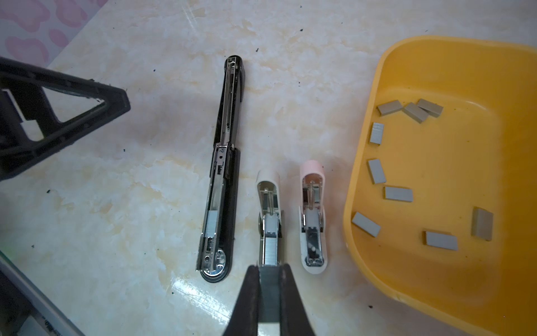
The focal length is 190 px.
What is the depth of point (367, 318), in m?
0.182
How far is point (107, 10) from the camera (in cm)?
43.2
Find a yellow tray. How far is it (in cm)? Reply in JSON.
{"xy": [463, 158], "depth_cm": 21.3}
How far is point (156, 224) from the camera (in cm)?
24.6
